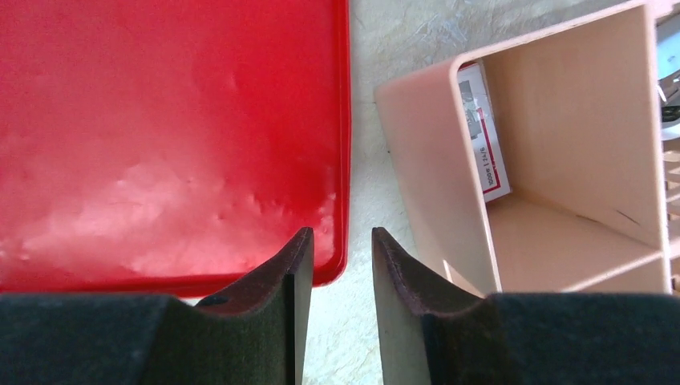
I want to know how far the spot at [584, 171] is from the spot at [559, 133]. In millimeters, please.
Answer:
19 millimeters
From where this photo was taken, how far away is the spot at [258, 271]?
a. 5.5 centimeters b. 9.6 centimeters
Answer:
b
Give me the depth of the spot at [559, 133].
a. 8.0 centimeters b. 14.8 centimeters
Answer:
b
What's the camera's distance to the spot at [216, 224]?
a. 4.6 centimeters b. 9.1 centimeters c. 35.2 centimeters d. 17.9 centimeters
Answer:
d
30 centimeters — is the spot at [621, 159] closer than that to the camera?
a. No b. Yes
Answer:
b
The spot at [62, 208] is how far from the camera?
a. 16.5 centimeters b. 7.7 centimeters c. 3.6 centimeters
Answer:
a
